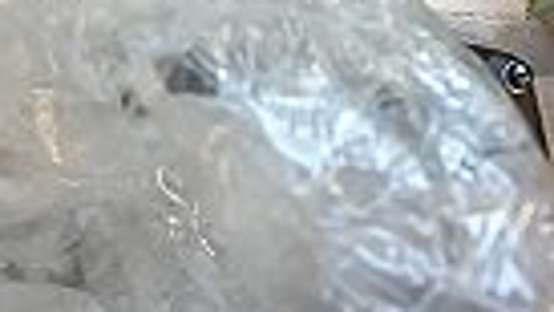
**Question:** Could you estimate how far point (x=527, y=14) is from the camera, in mm? Return JSON.
**Answer:** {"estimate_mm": 1031}

**Question:** I'd like the distance from the camera to point (x=499, y=42). I need it in mm. Return JSON.
**Answer:** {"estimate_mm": 1010}

**Question:** Estimate the distance from the camera to point (x=507, y=30). I need it in mm. Return JSON.
**Answer:** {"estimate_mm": 1021}

**Question:** What's the 3D distance point (x=531, y=18) to point (x=519, y=34), in mm? Return JSON.
**Answer:** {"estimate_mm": 68}

**Question:** How far is point (x=507, y=30) away from point (x=499, y=42), in mm? Return JSON.
**Answer:** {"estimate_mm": 50}

**Question:** Give me the range from the camera to point (x=531, y=18). I need it in mm. Return JSON.
**Answer:** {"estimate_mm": 1036}

